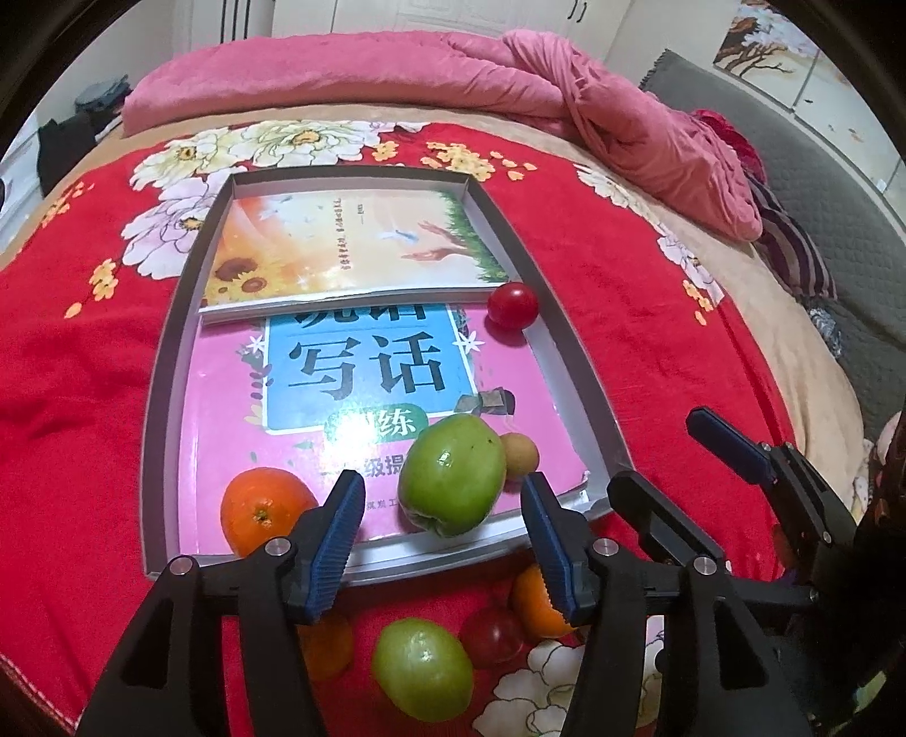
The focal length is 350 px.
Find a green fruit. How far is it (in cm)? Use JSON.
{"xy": [454, 469], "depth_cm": 13.0}
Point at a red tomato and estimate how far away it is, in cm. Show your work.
Pixel: (511, 303)
Edge pixels: (495, 289), (530, 324)
Apparent size = √((530 − 495)² + (324 − 289)²) = 49 px
Real size ≈ 3.1 cm
Distance from the camera = focal length × real size / apparent size = 350 × 3.1 / 49 = 22.1 cm
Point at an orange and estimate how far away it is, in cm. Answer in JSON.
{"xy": [262, 505], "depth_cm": 10.2}
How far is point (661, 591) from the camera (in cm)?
6.1
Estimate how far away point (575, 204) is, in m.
0.341
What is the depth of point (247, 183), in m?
0.229
